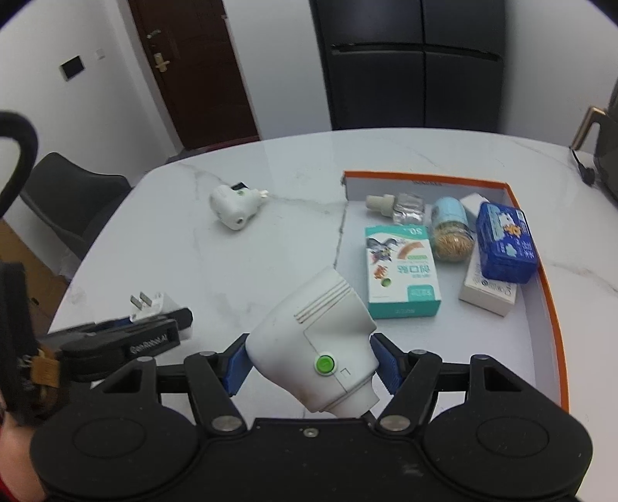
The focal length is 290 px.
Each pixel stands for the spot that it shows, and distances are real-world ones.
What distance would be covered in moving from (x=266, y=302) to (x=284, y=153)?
33.6cm

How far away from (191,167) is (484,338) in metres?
0.625

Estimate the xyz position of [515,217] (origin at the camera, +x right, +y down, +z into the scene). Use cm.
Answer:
(22.8, -6.0, 25.9)

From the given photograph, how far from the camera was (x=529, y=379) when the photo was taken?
20.5cm

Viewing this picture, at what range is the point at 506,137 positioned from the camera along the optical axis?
478mm

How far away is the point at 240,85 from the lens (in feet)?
5.955

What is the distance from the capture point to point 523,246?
23.3 centimetres

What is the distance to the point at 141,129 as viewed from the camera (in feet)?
5.911

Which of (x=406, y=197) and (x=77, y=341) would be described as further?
(x=406, y=197)

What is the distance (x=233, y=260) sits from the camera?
368mm

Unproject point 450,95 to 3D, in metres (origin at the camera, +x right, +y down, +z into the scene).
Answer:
(0.642, -0.814, 1.041)

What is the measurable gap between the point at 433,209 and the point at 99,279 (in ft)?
1.720

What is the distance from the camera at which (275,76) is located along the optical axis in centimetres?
105.3

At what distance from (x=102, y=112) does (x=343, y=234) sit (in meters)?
2.068

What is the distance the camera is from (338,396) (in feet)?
0.340

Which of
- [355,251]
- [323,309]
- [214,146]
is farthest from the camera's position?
[214,146]

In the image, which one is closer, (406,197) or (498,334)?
(498,334)

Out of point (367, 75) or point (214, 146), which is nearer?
point (367, 75)

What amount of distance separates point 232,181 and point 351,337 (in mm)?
456

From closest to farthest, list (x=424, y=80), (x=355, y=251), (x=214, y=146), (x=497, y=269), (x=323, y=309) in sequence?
(x=323, y=309)
(x=497, y=269)
(x=355, y=251)
(x=424, y=80)
(x=214, y=146)

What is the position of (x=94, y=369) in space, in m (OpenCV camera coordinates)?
(-0.122, 0.055, 0.121)

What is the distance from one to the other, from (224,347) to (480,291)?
0.269 meters

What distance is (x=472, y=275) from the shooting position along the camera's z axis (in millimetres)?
261
